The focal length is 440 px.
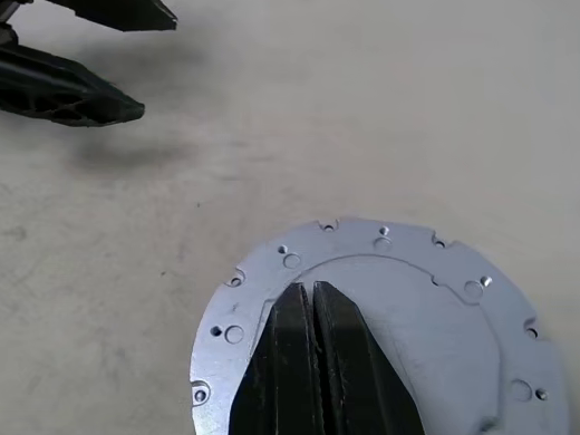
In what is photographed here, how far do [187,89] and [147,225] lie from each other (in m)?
0.08

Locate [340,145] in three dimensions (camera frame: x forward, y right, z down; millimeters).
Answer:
(185, 21, -30)

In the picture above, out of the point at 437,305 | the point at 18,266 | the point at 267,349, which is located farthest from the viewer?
the point at 18,266

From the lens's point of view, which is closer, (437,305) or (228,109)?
(437,305)

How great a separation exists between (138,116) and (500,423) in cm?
14.7

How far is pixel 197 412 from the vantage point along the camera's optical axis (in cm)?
9.4

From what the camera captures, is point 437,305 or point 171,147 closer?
point 437,305

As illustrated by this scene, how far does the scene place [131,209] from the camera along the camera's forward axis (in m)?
0.17

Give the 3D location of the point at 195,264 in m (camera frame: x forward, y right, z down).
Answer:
(0.151, -0.033, 0.017)

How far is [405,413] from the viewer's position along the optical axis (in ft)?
0.22

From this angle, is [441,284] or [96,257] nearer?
[441,284]

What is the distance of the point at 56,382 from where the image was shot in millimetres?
125

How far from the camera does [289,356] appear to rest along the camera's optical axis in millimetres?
70

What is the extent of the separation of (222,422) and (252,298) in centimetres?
3.1

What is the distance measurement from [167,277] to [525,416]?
10.9 centimetres

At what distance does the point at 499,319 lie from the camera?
10.2 cm

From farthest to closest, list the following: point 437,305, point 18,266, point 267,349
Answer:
point 18,266 > point 437,305 > point 267,349

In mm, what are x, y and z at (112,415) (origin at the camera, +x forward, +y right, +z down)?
(120, -51, 57)

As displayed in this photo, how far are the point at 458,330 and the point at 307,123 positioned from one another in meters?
0.12

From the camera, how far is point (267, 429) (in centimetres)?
6.0

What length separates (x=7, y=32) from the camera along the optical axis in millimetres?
158

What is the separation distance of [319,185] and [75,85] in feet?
0.31

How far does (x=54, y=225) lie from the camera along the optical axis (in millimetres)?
160
